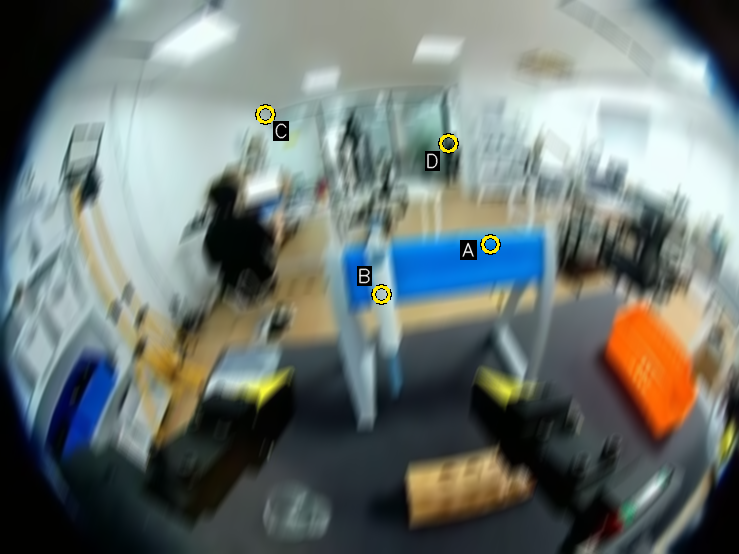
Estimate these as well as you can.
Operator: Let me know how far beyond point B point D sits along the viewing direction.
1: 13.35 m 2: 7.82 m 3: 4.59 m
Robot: 3: 4.59 m
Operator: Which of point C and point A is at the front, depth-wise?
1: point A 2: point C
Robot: 1: point A
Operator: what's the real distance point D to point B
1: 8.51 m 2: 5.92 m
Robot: 2: 5.92 m
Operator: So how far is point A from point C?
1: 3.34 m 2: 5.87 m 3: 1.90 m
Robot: 2: 5.87 m
